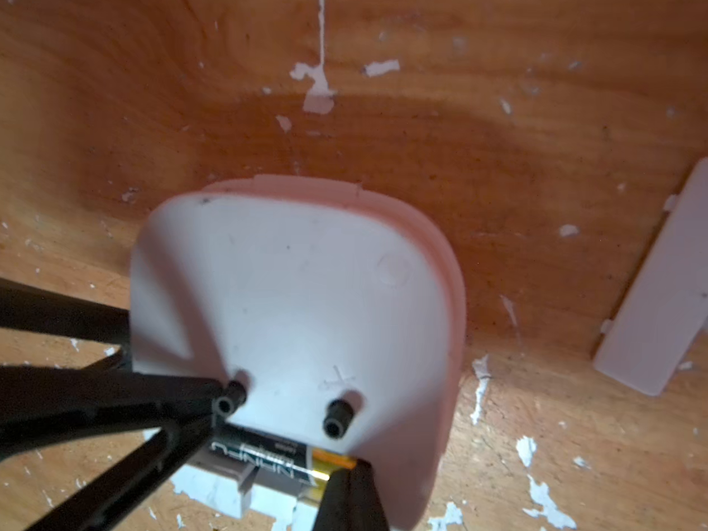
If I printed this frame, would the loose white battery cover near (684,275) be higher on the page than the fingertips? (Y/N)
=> Y.
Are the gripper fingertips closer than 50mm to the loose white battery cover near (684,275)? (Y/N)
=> N.
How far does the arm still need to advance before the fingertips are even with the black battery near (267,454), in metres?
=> Around 0.012m to go.
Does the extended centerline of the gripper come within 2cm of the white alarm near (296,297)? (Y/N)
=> N.
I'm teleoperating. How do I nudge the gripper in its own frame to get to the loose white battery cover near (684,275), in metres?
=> The gripper should go 0.088m to the right, 0.044m up and 0.028m forward.
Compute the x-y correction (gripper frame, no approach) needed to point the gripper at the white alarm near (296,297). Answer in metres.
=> To line the gripper up with the white alarm near (296,297) in its own frame, it should move 0.014m to the left and 0.043m up.
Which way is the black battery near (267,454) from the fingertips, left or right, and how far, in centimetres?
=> From here, 2.4cm to the left.
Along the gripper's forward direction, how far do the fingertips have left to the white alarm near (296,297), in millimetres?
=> Approximately 18mm.
